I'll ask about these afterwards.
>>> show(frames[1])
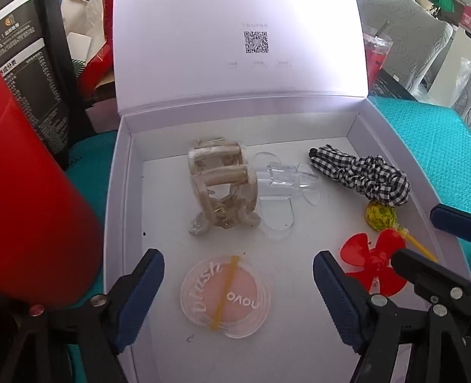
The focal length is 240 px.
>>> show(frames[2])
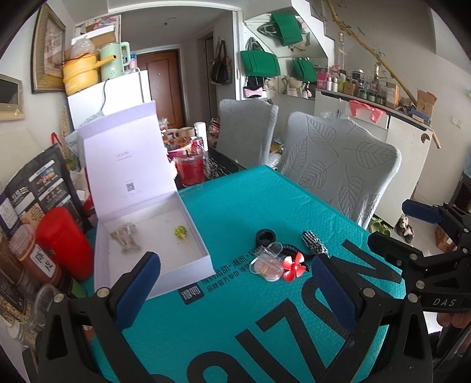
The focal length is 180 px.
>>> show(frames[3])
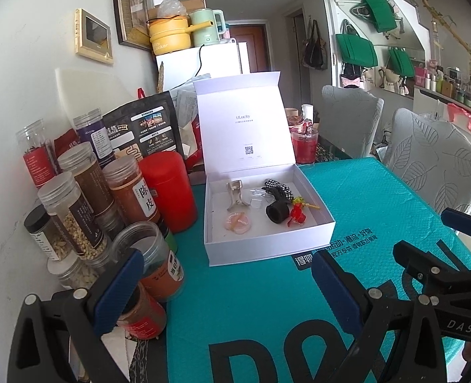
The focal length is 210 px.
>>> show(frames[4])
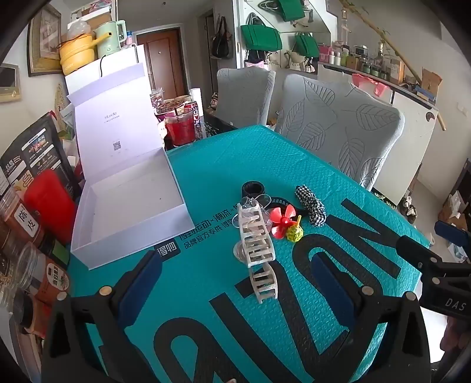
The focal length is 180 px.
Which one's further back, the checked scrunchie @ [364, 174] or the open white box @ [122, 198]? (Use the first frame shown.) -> That's the checked scrunchie.
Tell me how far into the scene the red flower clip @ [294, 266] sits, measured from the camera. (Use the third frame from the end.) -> I'd say 11.2 inches.
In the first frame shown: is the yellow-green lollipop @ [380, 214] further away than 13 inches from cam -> No
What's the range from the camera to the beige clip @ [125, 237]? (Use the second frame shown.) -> It's 12.2 inches away.
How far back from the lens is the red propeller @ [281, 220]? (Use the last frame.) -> It's roughly 10.2 inches from the lens.
